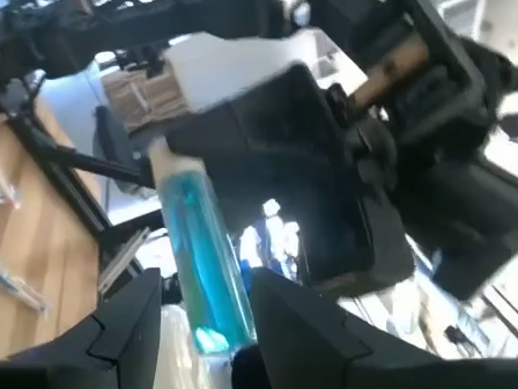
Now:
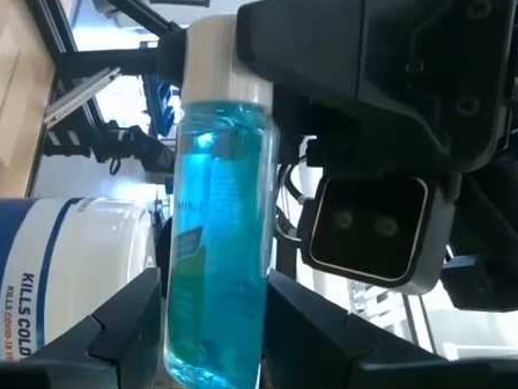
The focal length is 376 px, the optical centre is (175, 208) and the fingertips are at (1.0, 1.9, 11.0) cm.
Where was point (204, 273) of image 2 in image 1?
[201, 285]
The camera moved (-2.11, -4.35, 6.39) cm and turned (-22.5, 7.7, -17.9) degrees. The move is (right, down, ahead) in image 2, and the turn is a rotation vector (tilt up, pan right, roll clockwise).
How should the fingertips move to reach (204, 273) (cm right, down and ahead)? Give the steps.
Match in image 1: (201, 285)
Lens distortion: small
Corrected for the turn = (201, 285) rotated by (22.5, -7.7, 17.9) degrees = (149, 134)
Shift in y = 134 - 273 = -139 px
Pixels from centre = 134 - 208 = -74 px
Depth = (focal length · move down - pixels from centre · move ahead) / shift = (376 · (-4.35) - (-74) · 6.39) / (-139) = (-1635.6 - (-472.86)) / (-139) = -1162.74 / (-139) = 8.4 cm
Right of the camera = (x - centre x) · depth / focal length = (204 - 175) · 8.4 / 376 = 0.6 cm
Down from the camera = (y - centre y) · depth / focal length = (273 - 208) · 8.4 / 376 = 1.5 cm
Offset = (right, down, depth) - fingertips = (0.6, 1.5, 8.4) - (1.0, 1.9, 11.0) = (-0.4, -0.4, -2.6) cm
If I closed now, would that point be between the fingertips? maybe
